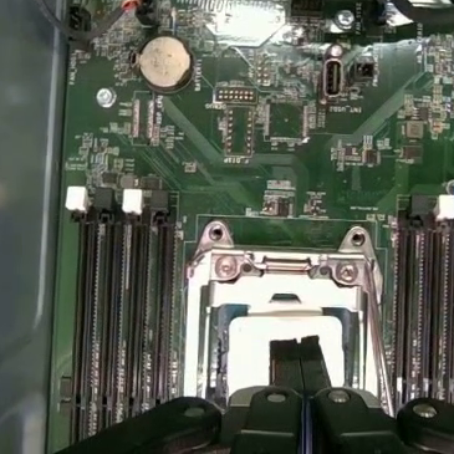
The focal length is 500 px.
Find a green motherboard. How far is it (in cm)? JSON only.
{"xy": [285, 137], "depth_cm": 19.7}
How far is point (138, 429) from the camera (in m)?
0.093
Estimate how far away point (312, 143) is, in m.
0.197
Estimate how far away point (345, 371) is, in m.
0.188
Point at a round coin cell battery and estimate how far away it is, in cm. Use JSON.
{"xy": [166, 62], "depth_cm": 19.2}
